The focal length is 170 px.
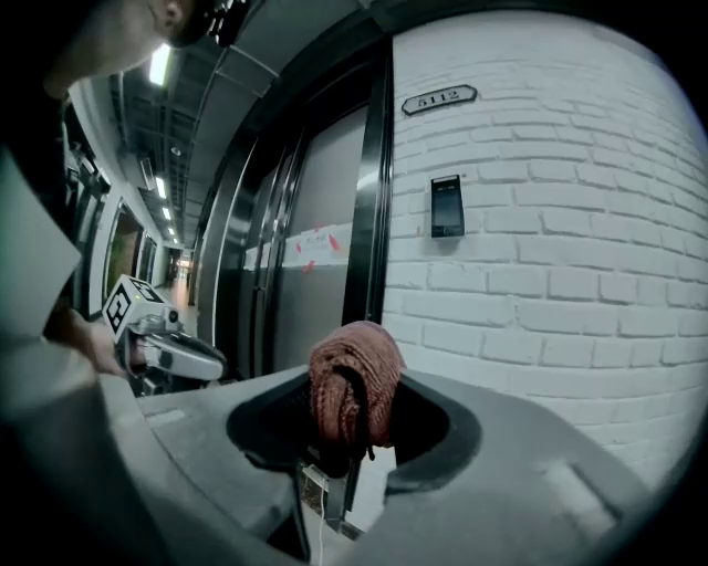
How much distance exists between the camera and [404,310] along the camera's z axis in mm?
389

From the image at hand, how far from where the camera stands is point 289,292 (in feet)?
3.29

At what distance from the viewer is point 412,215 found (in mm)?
399

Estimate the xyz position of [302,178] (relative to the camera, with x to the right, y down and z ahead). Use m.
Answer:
(-0.405, -0.788, 1.117)

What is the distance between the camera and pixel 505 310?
26.2cm

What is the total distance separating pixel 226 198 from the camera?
1.63m

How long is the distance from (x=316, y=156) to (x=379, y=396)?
1428mm

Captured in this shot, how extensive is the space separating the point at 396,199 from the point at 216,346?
2223 millimetres

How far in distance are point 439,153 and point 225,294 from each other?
2137mm

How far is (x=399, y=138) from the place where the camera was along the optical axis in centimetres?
43.9

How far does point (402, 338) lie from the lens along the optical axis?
1.258 ft

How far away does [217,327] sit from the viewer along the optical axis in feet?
5.00

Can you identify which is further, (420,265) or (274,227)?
(274,227)

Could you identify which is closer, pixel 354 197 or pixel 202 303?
pixel 354 197

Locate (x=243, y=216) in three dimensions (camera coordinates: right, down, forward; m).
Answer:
(-1.328, -0.787, 1.691)

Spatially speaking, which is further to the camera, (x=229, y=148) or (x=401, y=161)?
(x=229, y=148)

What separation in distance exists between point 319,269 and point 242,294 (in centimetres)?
120.4
